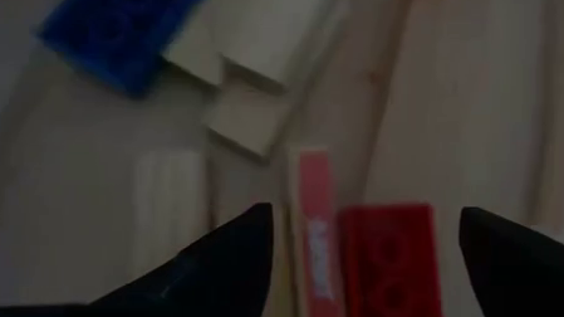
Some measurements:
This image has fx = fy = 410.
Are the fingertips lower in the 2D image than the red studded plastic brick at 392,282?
No.
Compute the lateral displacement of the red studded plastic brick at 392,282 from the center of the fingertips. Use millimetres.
Looks like 9 millimetres right.
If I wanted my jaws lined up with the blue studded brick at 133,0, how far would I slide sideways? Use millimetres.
For the blue studded brick at 133,0: 80 millimetres left.
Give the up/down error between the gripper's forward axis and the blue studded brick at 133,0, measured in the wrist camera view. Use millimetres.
Offset is 55 millimetres up.
